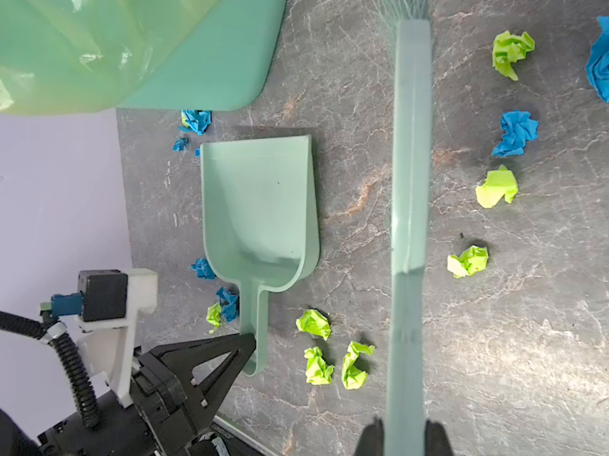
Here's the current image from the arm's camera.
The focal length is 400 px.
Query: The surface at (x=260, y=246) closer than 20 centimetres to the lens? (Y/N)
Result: N
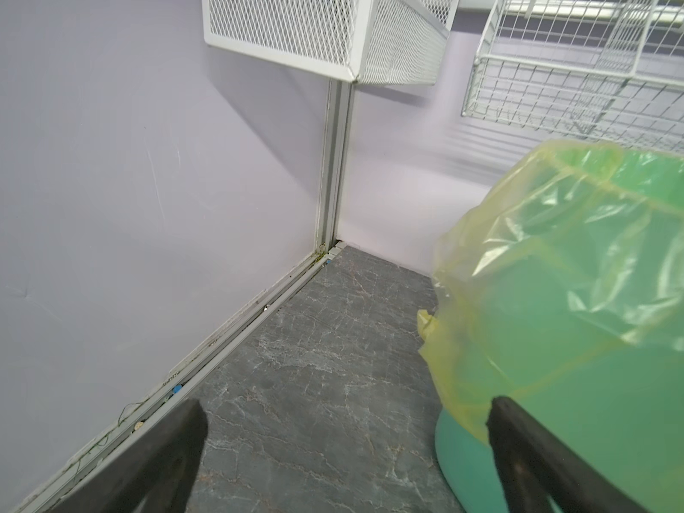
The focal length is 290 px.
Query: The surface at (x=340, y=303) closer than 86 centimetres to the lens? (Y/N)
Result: Y
